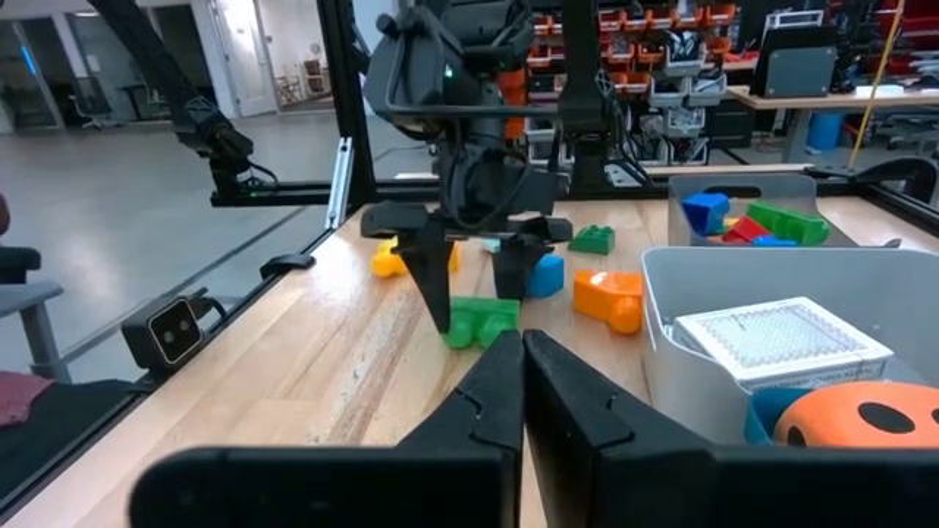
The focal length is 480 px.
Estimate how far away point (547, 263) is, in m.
0.458
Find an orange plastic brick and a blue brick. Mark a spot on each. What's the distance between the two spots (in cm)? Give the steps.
Orange plastic brick: at (608, 291), depth ~ 40.2 cm
Blue brick: at (706, 206), depth ~ 43.2 cm
Offset in the image plane ~ 12.4 cm
Depth offset = 43.2 - 40.2 = 3.0 cm
Total distance = sqrt(offset in the image plane**2 + depth offset**2) = sqrt(12.4**2 + 3.0**2) = 12.8 cm
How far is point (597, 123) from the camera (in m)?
0.668
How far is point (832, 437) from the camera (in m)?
0.197
